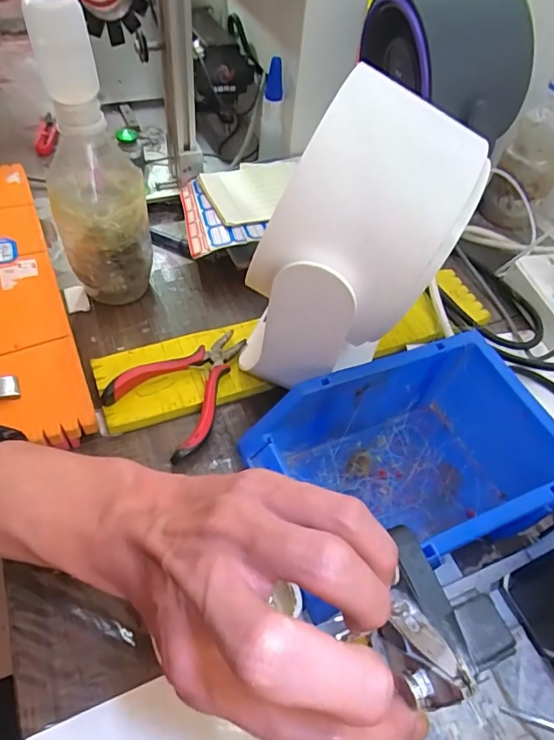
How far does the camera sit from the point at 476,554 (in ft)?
1.07

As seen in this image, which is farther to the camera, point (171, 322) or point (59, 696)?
point (171, 322)

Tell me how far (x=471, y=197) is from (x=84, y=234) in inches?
11.23

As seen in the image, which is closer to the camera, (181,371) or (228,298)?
(181,371)

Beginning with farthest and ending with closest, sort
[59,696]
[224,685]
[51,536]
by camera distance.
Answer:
[59,696]
[51,536]
[224,685]

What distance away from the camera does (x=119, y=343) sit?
42.5 centimetres

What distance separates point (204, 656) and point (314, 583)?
4.5 centimetres

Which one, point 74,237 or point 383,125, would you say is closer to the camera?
point 383,125

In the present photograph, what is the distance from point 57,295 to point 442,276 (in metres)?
0.36

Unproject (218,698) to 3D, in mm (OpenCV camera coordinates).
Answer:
(-17, 95, 139)

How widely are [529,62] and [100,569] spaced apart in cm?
48.0

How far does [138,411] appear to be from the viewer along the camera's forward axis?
364mm

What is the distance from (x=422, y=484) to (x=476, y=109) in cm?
31.9

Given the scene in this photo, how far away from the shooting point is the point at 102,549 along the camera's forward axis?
0.20 m

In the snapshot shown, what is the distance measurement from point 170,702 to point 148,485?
13.9 centimetres

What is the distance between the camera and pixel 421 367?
1.100ft

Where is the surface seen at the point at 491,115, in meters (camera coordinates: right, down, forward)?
(0.188, -0.222, 0.429)

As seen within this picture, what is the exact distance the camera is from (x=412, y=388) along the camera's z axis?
1.132 feet

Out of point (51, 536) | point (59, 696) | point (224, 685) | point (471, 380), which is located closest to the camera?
point (224, 685)

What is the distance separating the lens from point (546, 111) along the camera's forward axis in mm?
480

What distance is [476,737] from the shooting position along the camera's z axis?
0.24 metres

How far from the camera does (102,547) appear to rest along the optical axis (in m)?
0.20

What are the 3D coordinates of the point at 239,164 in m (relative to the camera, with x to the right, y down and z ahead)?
(-0.042, -0.229, 0.544)
